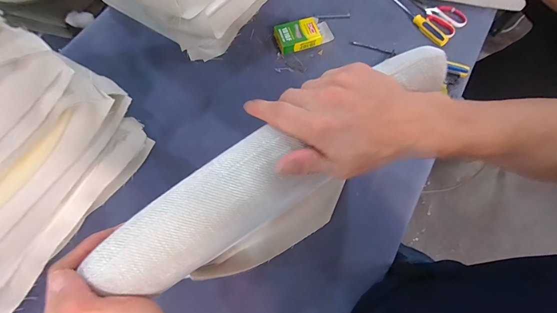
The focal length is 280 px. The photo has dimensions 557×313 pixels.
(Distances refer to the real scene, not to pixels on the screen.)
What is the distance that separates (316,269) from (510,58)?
1.313 m

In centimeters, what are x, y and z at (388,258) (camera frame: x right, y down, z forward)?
(23.3, 21.5, 59.6)

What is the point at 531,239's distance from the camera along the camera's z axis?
1324 millimetres

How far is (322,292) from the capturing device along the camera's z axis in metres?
0.549

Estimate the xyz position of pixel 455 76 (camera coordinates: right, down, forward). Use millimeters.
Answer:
(457, -206, 730)

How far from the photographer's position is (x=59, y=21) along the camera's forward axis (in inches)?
34.15

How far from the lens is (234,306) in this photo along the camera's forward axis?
1.723 ft

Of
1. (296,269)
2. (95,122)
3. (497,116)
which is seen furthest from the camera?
(296,269)

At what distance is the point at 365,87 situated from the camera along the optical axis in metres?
0.236

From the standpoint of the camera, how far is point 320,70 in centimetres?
75.3

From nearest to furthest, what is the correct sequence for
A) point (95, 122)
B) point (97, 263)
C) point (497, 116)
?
1. point (97, 263)
2. point (497, 116)
3. point (95, 122)

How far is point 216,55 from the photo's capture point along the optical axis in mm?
753

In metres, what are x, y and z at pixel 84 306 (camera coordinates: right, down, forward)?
(-0.140, 0.108, 0.203)

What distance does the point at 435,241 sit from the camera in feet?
4.286

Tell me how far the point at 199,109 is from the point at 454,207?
127.5 centimetres

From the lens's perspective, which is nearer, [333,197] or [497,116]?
[497,116]

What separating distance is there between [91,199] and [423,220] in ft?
4.421

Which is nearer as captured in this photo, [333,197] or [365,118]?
[365,118]

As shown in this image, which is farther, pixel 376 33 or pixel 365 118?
pixel 376 33

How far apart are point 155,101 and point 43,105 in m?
0.361

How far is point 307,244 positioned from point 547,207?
4.281 ft

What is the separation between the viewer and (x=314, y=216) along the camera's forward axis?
23.22 inches

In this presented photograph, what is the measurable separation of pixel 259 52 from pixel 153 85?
0.297 meters
